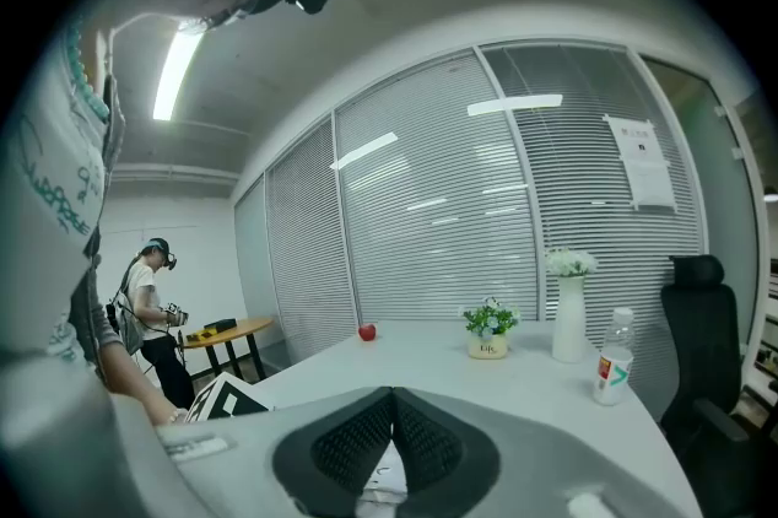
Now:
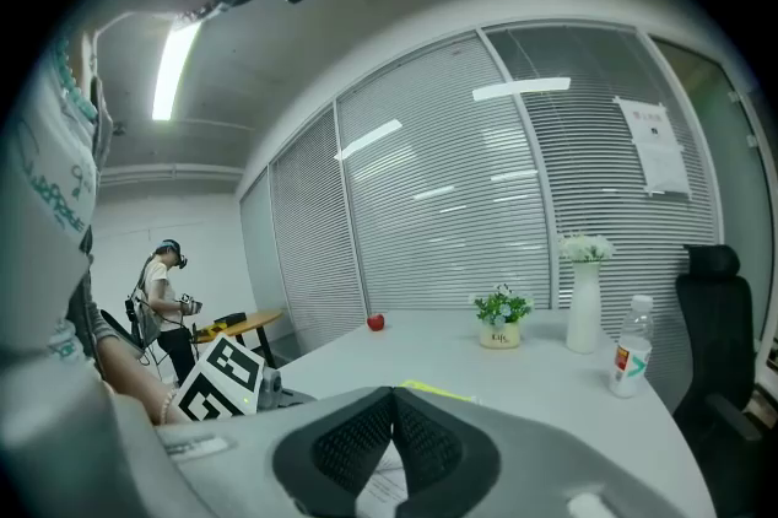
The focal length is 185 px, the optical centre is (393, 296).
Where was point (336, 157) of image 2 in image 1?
[332, 167]
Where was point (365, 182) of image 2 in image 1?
[360, 192]
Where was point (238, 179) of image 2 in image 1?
[234, 184]
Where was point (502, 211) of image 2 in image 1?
[492, 226]
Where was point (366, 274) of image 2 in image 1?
[358, 284]
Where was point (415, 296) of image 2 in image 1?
[406, 307]
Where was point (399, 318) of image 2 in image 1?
[390, 328]
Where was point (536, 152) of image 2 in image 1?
[525, 166]
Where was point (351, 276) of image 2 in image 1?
[343, 286]
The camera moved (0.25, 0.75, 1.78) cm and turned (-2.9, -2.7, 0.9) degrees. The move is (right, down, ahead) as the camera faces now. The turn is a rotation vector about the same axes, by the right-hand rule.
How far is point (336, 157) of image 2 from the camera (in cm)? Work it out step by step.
In image 1: (332, 167)
Lens distortion: too large to triangulate
Depth by eye ~ 116.5 cm
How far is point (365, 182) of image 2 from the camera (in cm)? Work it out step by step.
In image 1: (360, 192)
Lens distortion: too large to triangulate
Depth by eye ~ 109.8 cm
